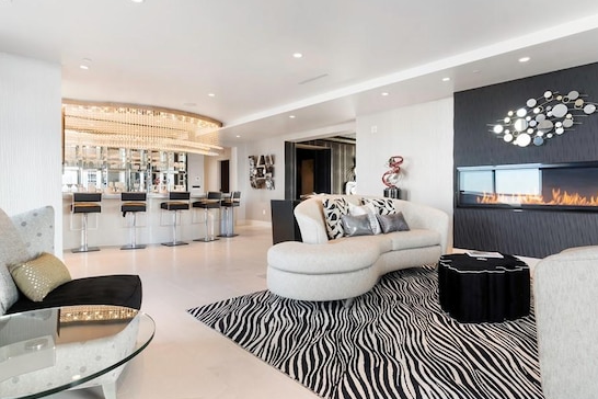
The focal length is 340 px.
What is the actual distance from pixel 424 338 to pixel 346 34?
2994mm

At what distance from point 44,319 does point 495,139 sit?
5238 mm

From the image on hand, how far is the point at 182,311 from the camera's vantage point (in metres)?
2.90

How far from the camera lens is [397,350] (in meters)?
2.13

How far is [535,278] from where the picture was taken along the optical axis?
4.40 feet

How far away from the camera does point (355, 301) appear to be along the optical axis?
10.0ft

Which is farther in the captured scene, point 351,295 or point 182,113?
point 182,113

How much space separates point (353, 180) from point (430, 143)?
524cm

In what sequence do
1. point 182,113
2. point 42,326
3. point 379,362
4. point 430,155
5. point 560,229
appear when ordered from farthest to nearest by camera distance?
point 182,113, point 430,155, point 560,229, point 379,362, point 42,326

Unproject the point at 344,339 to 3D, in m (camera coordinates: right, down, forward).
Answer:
(0.31, 0.94, 2.31)

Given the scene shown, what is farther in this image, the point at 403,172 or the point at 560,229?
the point at 403,172

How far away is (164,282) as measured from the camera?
152 inches

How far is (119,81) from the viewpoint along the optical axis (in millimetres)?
5374

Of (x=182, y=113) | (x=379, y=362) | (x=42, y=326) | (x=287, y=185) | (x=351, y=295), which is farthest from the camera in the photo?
(x=287, y=185)

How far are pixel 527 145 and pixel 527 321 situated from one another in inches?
109

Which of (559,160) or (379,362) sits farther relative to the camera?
(559,160)

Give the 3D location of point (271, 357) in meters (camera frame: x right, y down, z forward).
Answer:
(-0.16, 0.95, 2.08)

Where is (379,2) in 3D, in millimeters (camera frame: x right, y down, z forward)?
(707, -1718, 2943)

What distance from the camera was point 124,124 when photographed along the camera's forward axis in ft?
23.8

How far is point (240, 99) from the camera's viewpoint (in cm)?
628

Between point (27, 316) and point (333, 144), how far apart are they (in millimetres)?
9232

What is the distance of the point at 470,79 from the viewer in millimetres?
4517

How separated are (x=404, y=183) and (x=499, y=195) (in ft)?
5.41
